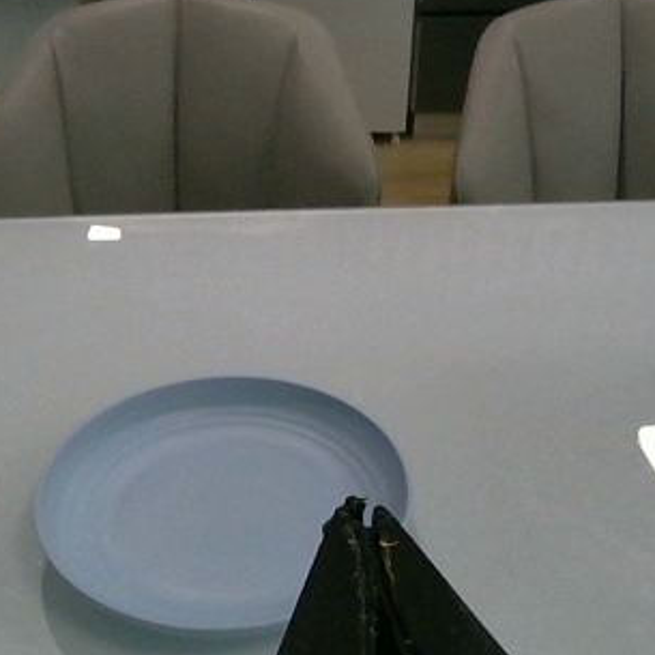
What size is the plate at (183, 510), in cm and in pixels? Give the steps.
Real span ≈ 19.4 cm
Edge pixels: (35, 504), (404, 504)
Apparent span = 404 - 35 = 369 px
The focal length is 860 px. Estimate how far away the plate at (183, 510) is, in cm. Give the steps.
Depth = focal length · real span / apparent span = 860 · 19.4 / 369 = 45.2 cm
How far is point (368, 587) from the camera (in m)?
0.081
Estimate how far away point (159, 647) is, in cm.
39.3
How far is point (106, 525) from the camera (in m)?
0.461
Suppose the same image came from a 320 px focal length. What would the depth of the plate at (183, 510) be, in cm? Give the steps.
Depth = focal length · real span / apparent span = 320 · 19.4 / 369 = 16.8 cm
